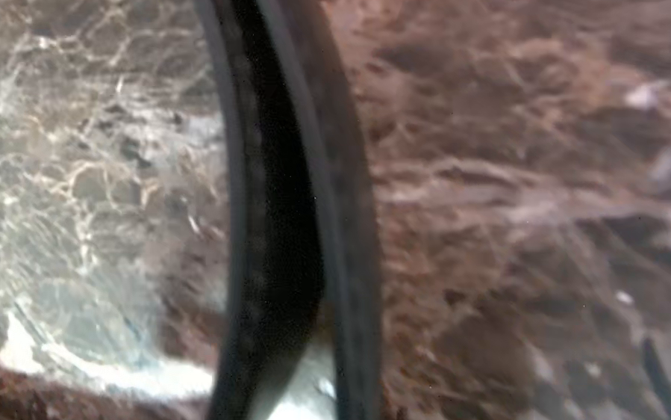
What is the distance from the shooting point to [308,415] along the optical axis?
10.8 centimetres

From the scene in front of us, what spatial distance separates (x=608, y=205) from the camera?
93 mm

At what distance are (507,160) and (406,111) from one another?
18 millimetres

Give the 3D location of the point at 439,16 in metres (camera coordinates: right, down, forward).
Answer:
(0.017, -0.031, 0.090)

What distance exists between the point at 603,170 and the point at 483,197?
18mm

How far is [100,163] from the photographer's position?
104 mm

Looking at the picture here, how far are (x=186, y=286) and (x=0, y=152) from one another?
0.056 meters

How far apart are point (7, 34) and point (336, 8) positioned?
0.251 ft

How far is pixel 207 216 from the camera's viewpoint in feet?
0.337

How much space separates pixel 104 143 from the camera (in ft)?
0.337

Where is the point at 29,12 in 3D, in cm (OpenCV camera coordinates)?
(-6.9, -4.2, 9.9)

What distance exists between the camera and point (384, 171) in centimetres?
9.7

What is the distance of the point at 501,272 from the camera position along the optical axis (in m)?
0.098

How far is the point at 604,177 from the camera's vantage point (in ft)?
0.304

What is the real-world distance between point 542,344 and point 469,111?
0.130ft

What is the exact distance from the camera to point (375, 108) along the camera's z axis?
0.310ft

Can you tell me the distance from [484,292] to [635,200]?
2.7 cm

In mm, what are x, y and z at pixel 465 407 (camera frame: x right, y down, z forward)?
(22, 33, 104)
